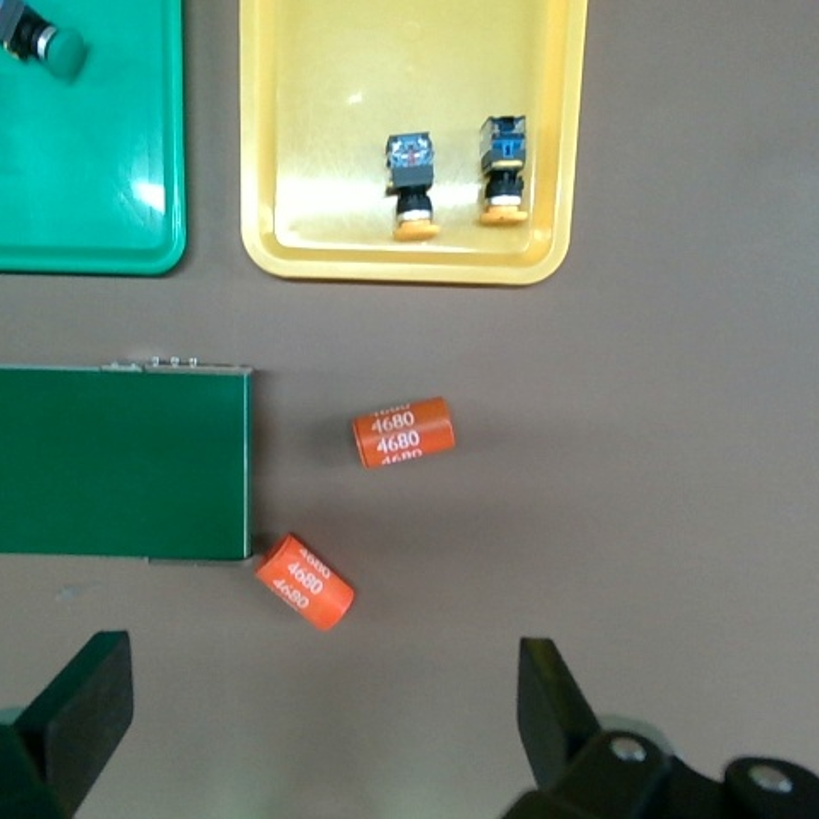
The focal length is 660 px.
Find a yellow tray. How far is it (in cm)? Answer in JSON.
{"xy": [342, 75], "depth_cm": 53.3}
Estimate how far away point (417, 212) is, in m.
0.528
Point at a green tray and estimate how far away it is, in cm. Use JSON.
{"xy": [72, 188], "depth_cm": 54.3}
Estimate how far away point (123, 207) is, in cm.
54.6
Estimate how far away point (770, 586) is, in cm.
62.4
